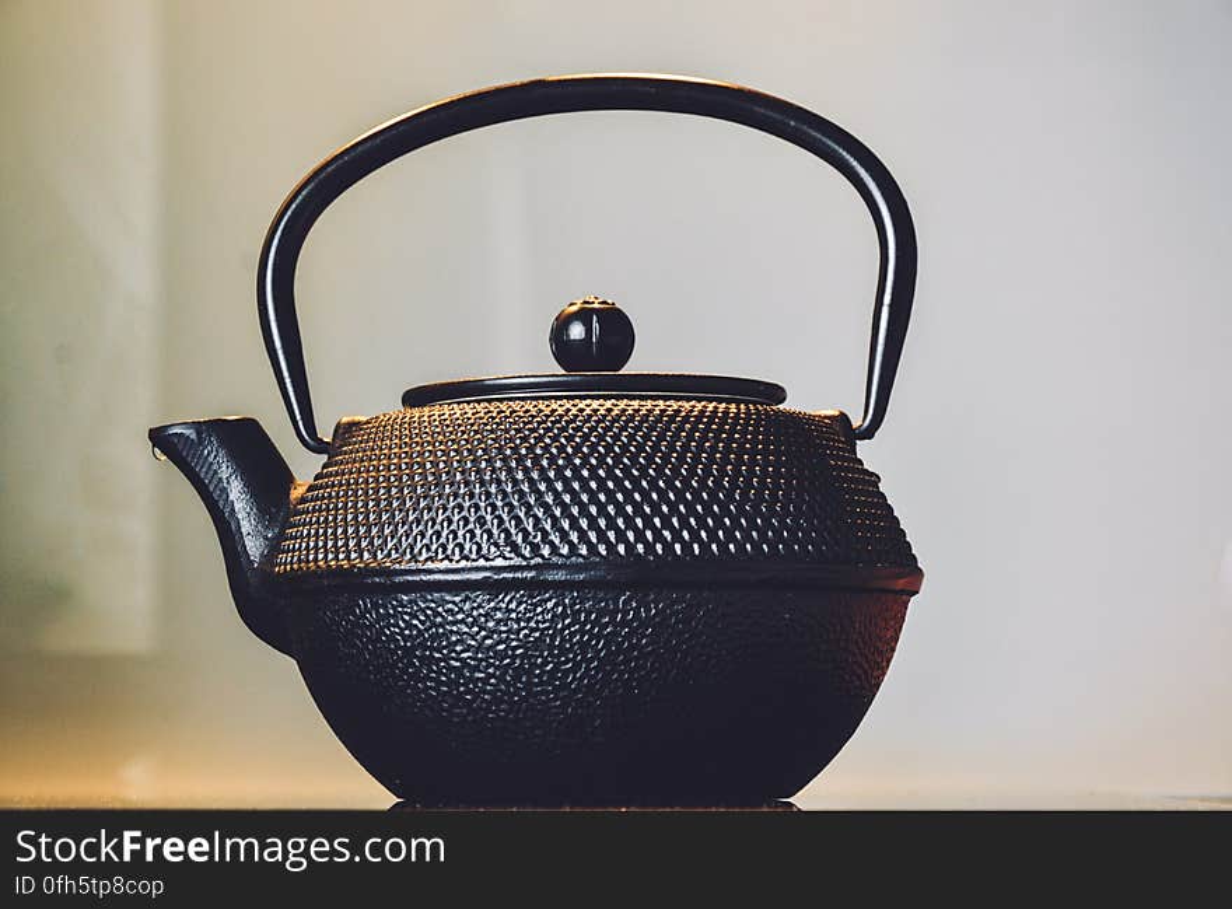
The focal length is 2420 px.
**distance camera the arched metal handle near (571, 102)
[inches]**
21.7 in.

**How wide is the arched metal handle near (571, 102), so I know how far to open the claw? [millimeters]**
144 mm.

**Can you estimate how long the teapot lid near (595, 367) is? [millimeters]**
84 mm.

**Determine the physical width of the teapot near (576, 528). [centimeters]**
16.0 cm.

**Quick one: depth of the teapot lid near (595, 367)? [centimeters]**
54.9 cm.

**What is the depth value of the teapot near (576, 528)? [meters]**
0.497 m.

